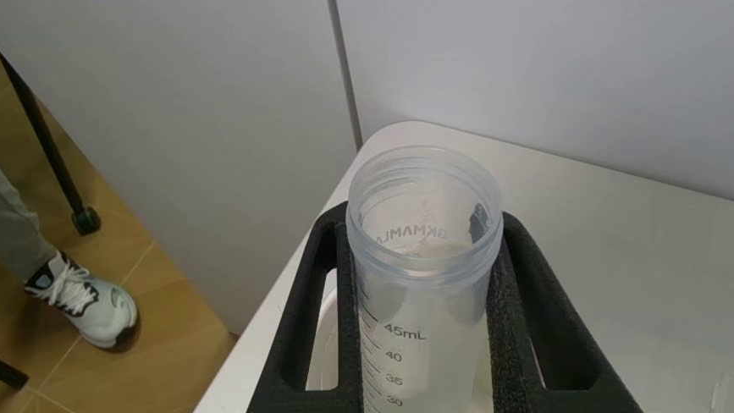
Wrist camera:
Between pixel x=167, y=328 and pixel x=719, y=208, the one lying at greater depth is pixel x=167, y=328.
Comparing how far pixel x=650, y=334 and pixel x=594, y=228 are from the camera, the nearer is pixel x=650, y=334.
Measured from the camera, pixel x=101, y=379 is 111.0 centimeters away.
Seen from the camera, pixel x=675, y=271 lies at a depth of 26.2 centimeters.
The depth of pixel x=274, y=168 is 50.4 centimeters.
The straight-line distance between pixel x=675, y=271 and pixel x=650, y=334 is 3.7 centimeters.
